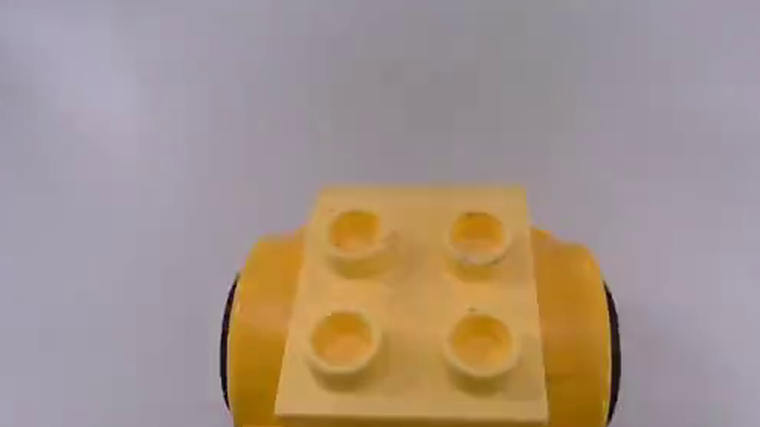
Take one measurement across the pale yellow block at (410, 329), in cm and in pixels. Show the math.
True size: about 3.2 cm
Edges: (289, 331), (540, 328)
Size in the image = sqrt((540 - 289)^2 + (331 - 328)^2) = 251 px
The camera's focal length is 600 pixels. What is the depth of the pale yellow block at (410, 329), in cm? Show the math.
Depth = focal length * true size / size in the image = 600 * 3.2 / 251 = 7.6 cm
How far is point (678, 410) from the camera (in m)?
0.112
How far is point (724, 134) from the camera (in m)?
0.160
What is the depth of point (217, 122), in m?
0.165
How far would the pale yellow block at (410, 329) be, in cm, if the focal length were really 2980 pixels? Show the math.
Depth = focal length * true size / size in the image = 2980 * 3.2 / 251 = 38.0 cm
